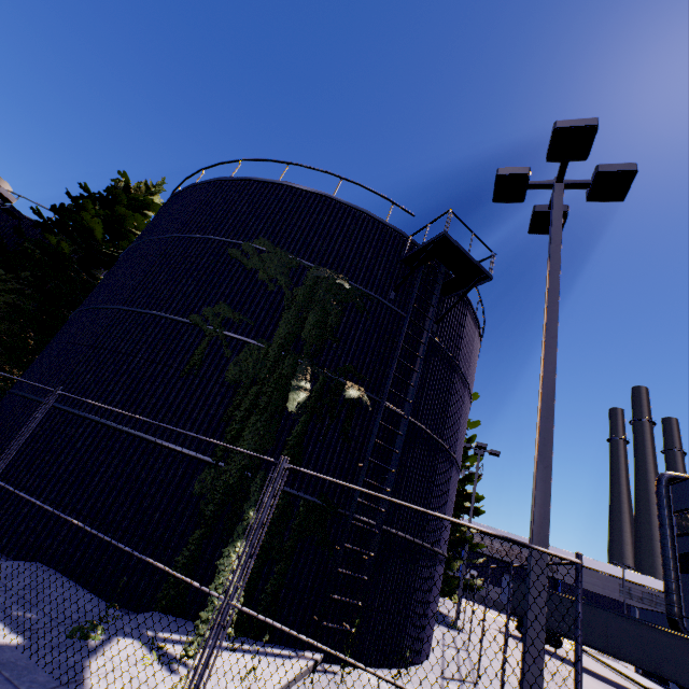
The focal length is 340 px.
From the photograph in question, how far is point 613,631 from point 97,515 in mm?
30382

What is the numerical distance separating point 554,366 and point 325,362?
19.2 feet

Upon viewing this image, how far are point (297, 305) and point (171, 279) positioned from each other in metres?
3.99

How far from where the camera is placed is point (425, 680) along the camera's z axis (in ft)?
28.9

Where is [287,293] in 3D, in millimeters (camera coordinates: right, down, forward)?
(-1643, -1487, 10016)

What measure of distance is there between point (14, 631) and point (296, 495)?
16.0ft

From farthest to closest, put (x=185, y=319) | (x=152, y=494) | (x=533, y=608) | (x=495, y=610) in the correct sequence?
(x=495, y=610)
(x=185, y=319)
(x=152, y=494)
(x=533, y=608)

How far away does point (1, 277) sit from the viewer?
15648 mm

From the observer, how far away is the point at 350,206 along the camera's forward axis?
1205cm

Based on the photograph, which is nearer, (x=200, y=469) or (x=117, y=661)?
(x=117, y=661)

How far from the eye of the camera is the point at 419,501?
1036 cm

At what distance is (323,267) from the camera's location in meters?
10.8

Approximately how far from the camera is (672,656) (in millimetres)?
19547

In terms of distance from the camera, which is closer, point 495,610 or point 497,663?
point 497,663

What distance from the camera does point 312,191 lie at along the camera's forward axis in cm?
1204

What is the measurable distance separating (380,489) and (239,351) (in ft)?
17.5

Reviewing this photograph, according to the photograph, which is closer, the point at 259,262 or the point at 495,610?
the point at 259,262

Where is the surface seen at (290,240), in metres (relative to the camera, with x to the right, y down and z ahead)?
(-1.74, -3.32, 11.02)

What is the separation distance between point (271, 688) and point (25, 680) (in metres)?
3.31

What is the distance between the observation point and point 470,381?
580 inches

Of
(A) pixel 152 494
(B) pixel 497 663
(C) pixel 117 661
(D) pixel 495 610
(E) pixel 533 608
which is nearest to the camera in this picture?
(E) pixel 533 608

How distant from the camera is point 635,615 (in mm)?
33000

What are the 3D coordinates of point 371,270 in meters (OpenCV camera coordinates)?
(0.91, -2.43, 11.36)
